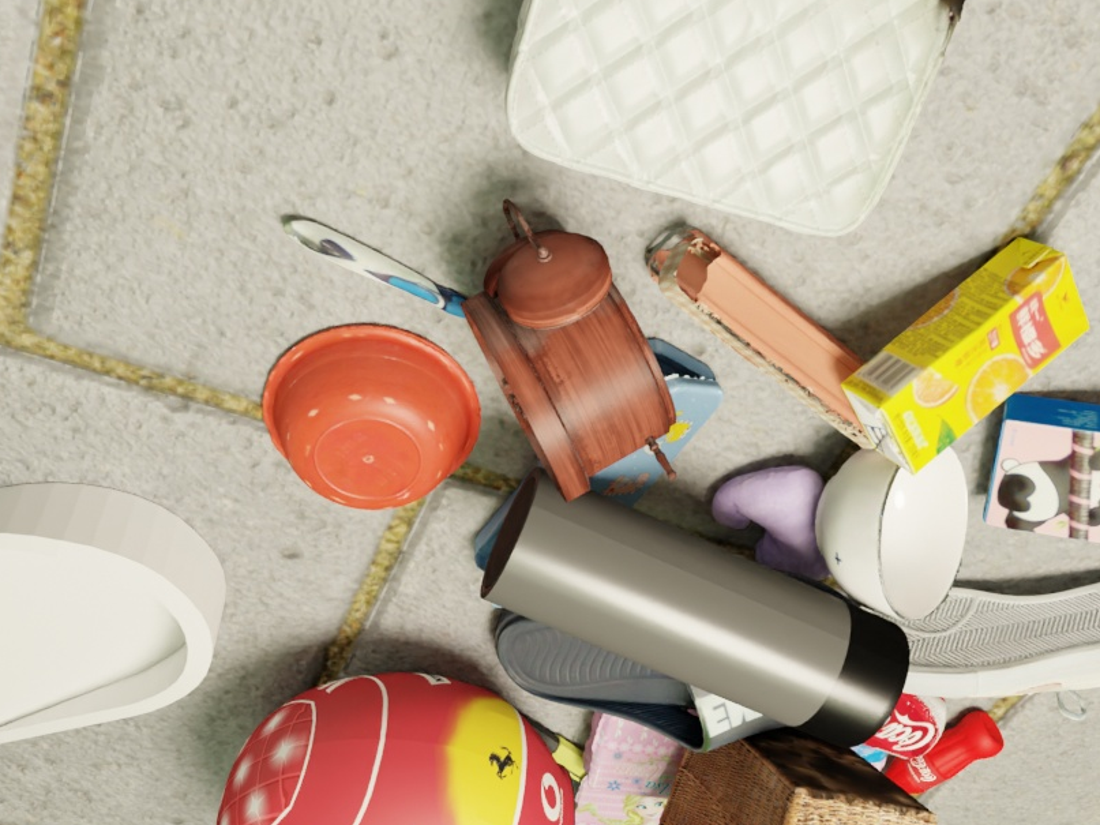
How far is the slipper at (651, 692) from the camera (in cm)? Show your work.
Edges: (495, 617), (780, 728)
Physical size parallel to the image plane ≈ 20.3 cm
Apparent size = √((780 - 495)² + (728 - 617)²) = 306 px
Focal length ≈ 1250 px
Distance = focal length × physical size / apparent size = 1250 × 20.3 / 306 = 82.9 cm
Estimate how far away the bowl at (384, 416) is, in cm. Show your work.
Edges: (262, 416), (480, 416)
Physical size parallel to the image plane ≈ 12.9 cm
Apparent size = 480 - 262 = 218 px
Distance = focal length × physical size / apparent size = 1250 × 12.9 / 218 = 74.0 cm
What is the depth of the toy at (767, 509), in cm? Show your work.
Edges: (711, 502), (818, 502)
Physical size parallel to the image plane ≈ 7.0 cm
Apparent size = 818 - 711 = 107 px
Distance = focal length × physical size / apparent size = 1250 × 7.0 / 107 = 81.8 cm
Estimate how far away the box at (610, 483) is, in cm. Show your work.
Edges: (680, 349), (481, 569)
Physical size parallel to the image plane ≈ 18.3 cm
Apparent size = √((680 - 481)² + (569 - 349)²) = 297 px
Distance = focal length × physical size / apparent size = 1250 × 18.3 / 297 = 77.0 cm
